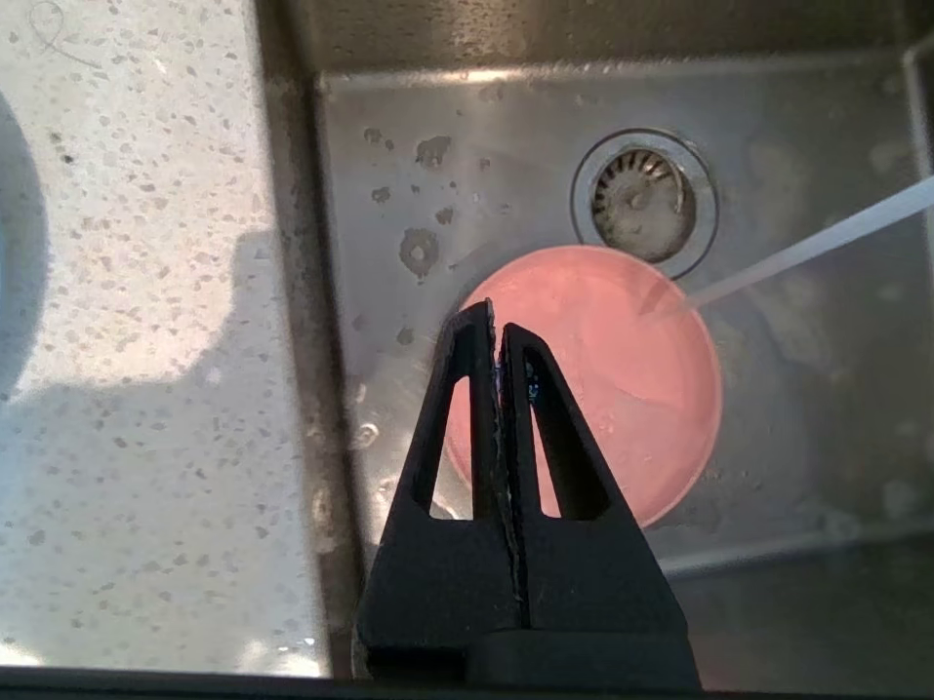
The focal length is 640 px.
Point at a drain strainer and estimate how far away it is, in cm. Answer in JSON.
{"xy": [642, 188], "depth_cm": 47.4}
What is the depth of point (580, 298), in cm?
45.6
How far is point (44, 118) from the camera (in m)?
0.214
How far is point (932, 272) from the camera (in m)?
0.502
